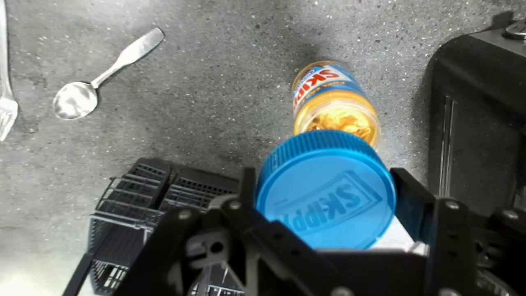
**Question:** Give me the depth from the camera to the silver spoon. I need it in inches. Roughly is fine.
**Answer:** Approx. 14 inches.

